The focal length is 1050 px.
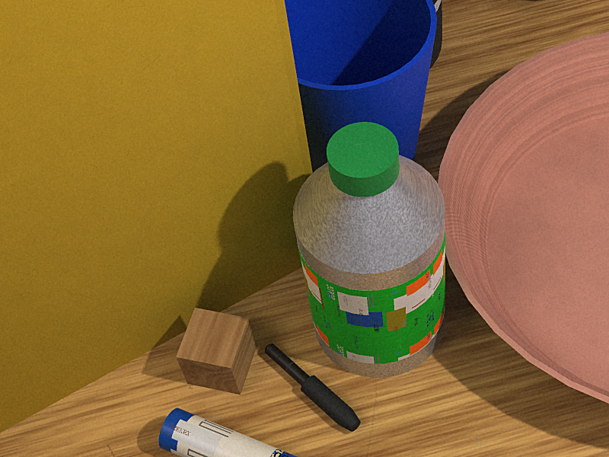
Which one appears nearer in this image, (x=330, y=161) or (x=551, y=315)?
(x=330, y=161)

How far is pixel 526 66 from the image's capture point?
0.581 meters

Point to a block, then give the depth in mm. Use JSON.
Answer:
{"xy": [217, 350], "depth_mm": 516}

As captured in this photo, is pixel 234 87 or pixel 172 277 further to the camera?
pixel 172 277

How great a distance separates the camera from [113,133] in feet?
1.408

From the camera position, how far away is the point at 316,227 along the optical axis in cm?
45.7

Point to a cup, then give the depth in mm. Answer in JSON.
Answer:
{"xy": [359, 57], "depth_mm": 594}

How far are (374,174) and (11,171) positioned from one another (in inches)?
5.70

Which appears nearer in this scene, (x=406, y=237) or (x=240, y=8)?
(x=240, y=8)

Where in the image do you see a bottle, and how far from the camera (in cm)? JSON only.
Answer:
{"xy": [373, 254], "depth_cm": 44.8}

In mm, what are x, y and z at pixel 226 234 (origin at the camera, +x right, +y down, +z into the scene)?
(-38, 3, 517)

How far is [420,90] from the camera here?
535 millimetres

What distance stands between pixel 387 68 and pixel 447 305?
0.140 metres

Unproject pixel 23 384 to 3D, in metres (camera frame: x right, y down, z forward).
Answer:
(-0.138, 0.076, 0.516)

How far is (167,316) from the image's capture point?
1.771 ft

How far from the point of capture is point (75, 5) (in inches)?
14.78

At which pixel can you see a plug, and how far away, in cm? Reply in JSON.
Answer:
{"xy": [317, 391], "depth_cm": 51.8}

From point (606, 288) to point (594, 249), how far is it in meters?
0.024

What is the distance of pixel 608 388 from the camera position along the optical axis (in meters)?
0.508

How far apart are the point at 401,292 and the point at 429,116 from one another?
0.187 metres

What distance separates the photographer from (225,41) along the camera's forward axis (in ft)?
1.397
